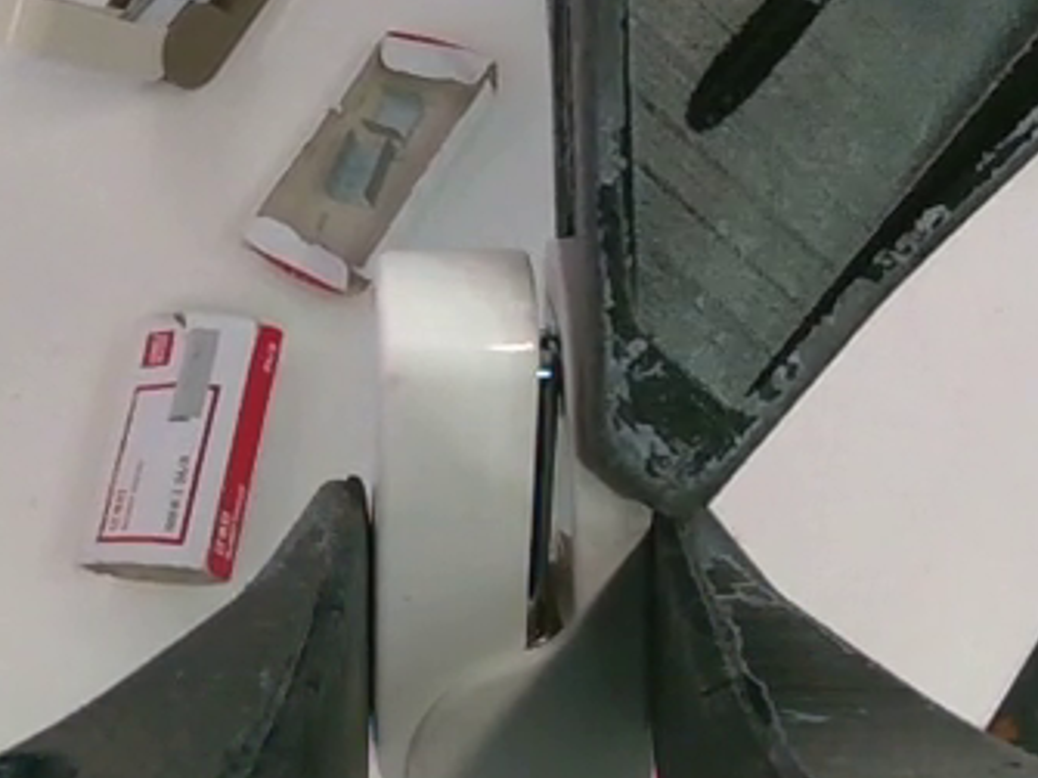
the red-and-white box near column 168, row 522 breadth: 3.6 centimeters
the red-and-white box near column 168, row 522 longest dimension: 6.9 centimeters
